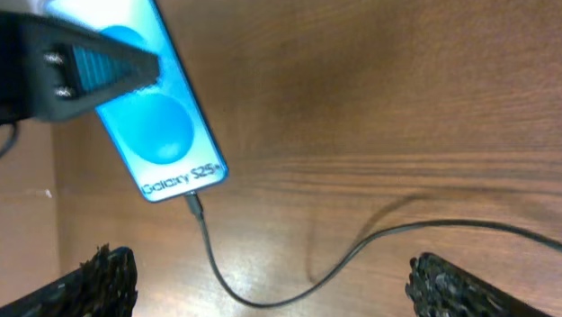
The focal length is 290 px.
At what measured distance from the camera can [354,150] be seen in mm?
269

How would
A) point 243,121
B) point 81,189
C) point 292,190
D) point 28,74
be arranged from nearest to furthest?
point 28,74
point 292,190
point 243,121
point 81,189

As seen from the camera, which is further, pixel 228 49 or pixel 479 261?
pixel 228 49

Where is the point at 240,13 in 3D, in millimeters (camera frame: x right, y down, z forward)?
(-50, -178, 357)

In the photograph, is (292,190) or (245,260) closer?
(292,190)

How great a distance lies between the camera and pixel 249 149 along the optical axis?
350mm

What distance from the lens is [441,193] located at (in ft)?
0.744

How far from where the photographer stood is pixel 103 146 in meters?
0.603

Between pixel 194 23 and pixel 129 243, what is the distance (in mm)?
405

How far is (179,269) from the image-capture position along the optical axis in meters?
0.443

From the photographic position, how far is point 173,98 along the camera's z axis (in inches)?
8.09

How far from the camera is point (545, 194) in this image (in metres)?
0.190

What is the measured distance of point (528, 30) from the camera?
0.194 meters

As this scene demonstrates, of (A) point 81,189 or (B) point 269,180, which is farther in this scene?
(A) point 81,189

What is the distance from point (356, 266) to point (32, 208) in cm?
86.6

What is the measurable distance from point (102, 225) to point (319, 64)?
1.908 feet

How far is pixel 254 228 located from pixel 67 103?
226 mm

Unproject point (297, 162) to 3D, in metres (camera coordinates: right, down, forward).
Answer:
(0.017, 0.004, 0.308)

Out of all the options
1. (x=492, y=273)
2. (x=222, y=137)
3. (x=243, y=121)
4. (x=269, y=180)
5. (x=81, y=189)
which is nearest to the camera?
(x=492, y=273)

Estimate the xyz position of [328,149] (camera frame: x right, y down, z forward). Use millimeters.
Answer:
(46, -9, 286)

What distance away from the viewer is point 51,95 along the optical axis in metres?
0.184

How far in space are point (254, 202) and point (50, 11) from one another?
0.813 ft

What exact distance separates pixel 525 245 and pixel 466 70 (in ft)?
0.420
